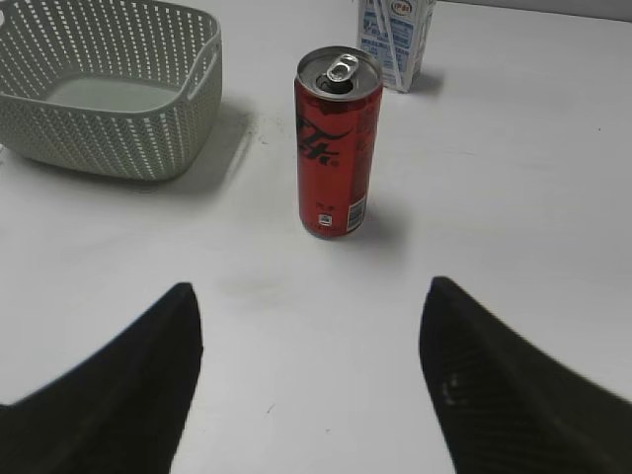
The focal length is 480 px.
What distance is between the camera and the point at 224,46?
562 millimetres

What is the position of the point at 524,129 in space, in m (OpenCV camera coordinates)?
(0.201, -0.087, 0.474)

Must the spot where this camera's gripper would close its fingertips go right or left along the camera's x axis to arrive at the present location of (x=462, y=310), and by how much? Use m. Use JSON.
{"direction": "right", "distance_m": 0.031}

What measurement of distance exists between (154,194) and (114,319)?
12.0 cm

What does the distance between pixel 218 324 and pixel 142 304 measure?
0.06 m

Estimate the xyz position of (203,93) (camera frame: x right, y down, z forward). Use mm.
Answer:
(-92, -101, 390)

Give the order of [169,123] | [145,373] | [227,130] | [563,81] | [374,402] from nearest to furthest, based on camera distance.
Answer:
[145,373] < [374,402] < [169,123] < [227,130] < [563,81]

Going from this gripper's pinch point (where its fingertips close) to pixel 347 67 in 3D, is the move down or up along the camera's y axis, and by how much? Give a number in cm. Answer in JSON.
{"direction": "up", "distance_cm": 11.7}

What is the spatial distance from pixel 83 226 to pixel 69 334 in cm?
9.7

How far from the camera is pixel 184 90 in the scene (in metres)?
0.36

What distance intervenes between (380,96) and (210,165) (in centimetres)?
20.1

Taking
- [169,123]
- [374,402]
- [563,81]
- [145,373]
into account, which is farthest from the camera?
[563,81]

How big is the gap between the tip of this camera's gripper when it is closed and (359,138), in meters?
0.20

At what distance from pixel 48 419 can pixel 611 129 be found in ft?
1.74

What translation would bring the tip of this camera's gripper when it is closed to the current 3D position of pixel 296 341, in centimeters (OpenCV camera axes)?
(-1.4, 6.0, 21.7)

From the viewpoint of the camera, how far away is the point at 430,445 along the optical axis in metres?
0.30

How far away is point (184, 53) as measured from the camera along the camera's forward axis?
0.47 m

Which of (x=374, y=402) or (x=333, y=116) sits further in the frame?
(x=374, y=402)

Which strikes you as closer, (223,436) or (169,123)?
(223,436)

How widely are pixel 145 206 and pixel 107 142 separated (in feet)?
0.21

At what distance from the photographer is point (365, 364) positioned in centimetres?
32.8

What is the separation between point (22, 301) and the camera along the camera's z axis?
358mm

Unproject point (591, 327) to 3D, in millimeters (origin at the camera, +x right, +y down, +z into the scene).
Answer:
(193, 76, 346)

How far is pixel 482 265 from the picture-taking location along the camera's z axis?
0.38m

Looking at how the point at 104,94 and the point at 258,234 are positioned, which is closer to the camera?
the point at 258,234

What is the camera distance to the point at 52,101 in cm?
49.2

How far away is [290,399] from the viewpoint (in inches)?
12.36
